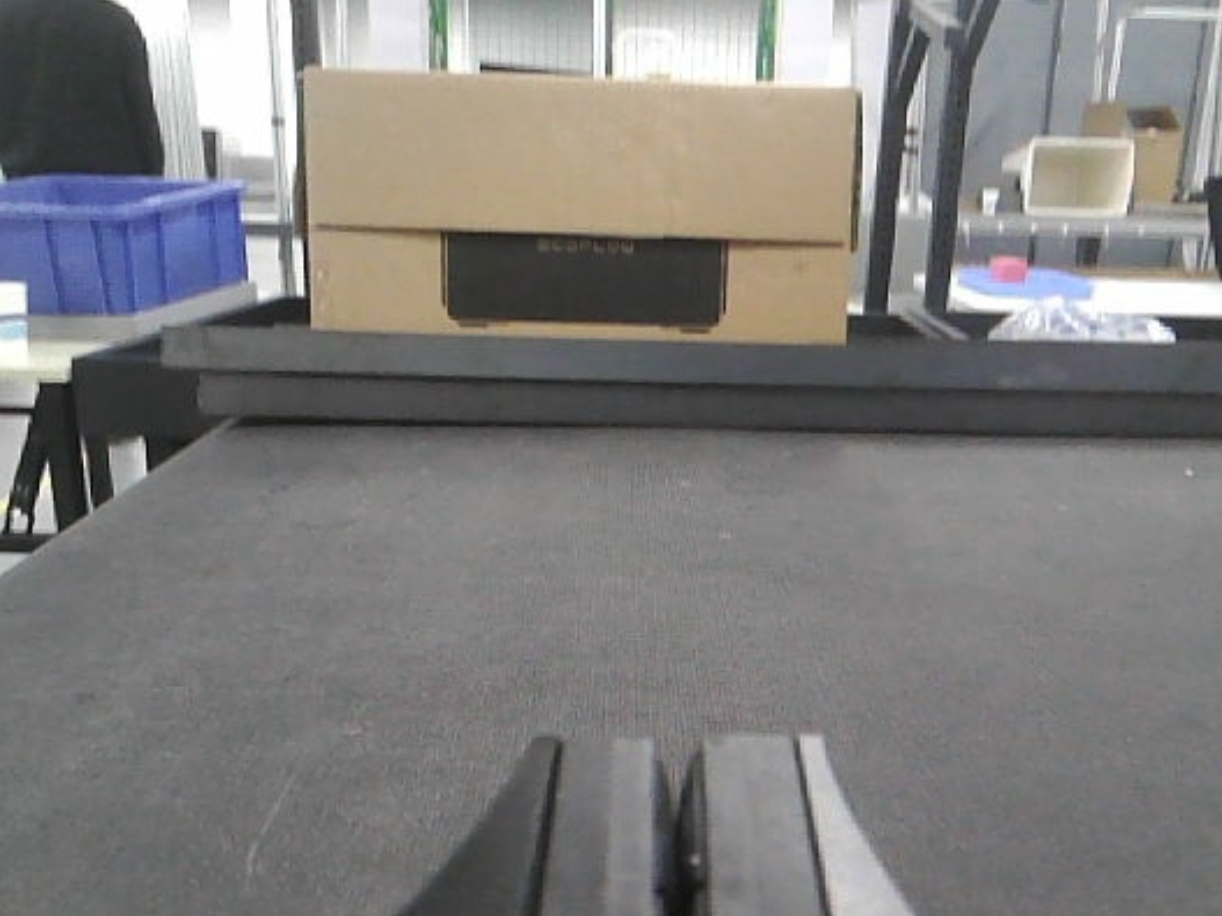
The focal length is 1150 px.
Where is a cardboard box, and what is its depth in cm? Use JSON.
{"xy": [578, 202], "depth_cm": 95.1}
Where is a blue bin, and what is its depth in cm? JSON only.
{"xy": [91, 237], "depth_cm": 147.2}
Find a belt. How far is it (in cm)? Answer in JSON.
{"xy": [984, 585], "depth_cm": 65.3}
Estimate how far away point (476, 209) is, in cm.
95.1
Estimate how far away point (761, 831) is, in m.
0.098
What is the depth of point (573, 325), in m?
0.973
